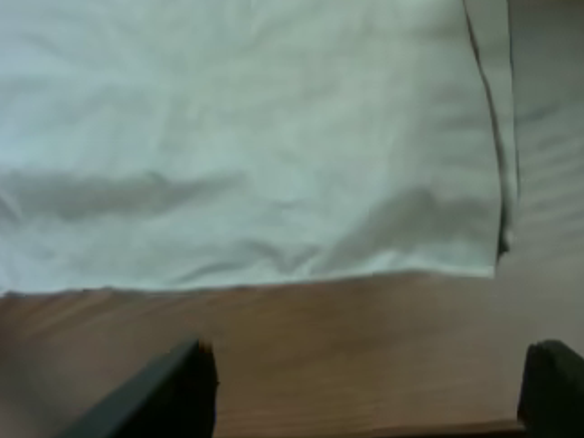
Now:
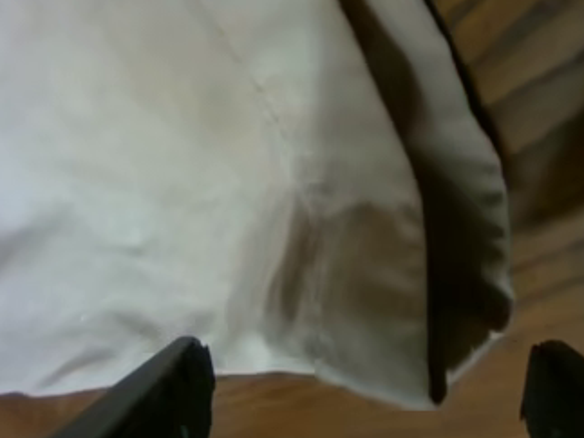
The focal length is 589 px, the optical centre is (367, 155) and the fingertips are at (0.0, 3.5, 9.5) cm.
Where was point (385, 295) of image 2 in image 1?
[477, 233]
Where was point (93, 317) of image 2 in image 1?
[230, 242]
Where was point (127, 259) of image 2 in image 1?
[276, 209]
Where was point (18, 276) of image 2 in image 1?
[187, 210]
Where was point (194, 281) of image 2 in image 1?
[320, 227]
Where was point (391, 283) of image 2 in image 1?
[481, 228]
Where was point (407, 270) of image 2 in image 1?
[490, 224]
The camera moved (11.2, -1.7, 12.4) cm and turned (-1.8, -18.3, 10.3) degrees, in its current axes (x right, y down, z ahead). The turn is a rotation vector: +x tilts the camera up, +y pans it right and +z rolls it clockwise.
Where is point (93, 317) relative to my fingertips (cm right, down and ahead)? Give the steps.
Same point in image 1: (230, 242)
Lens distortion: small
With the camera's turn undone = (230, 242) rotated by (1.8, 18.3, -10.3) degrees = (436, 228)
Disparity in x = 436 − 93 = 343 px
Pixels from centre = 436 − 367 = 69 px
Depth = (focal length × move right − pixels from centre × move ahead) ÷ disparity = (589 × 11.2 − 69 × 12.4) ÷ 343 = (6596.8 − 855.6) ÷ 343 = 5741.2 ÷ 343 = 16.7 cm
Right of the camera = (x − centre x) × depth ÷ focal length = (93 − 367) × 16.7 ÷ 589 = -7.8 cm
Down from the camera = (y − centre y) × depth ÷ focal length = (317 − 155) × 16.7 ÷ 589 = 4.6 cm
Offset = (right, down, depth) − fingertips = (-7.8, 4.6, 16.7) − (0.0, 3.5, 9.5) = (-7.8, 1.1, 7.2) cm
Is that point where the fingertips would close? no
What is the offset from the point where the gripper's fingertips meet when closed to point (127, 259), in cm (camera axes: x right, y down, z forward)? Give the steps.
Same point in image 1: (276, 209)
Lens distortion: small
With the camera's turn undone = (276, 209) rotated by (1.8, 18.3, -10.3) degrees = (474, 189)
Disparity in x = 474 − 127 = 347 px
Pixels from centre = 474 − 367 = 107 px
Depth = (focal length × move right − pixels from centre × move ahead) ÷ disparity = (589 × 11.2 − 107 × 12.4) ÷ 347 = (6596.8 − 1326.8) ÷ 347 = 5270 ÷ 347 = 15.2 cm
Right of the camera = (x − centre x) × depth ÷ focal length = (127 − 367) × 15.2 ÷ 589 = -6.2 cm
Down from the camera = (y − centre y) × depth ÷ focal length = (259 − 155) × 15.2 ÷ 589 = 2.7 cm
Offset = (right, down, depth) − fingertips = (-6.2, 2.7, 15.2) − (0.0, 3.5, 9.5) = (-6.2, -0.8, 5.7) cm
Is that point where the fingertips would close? no
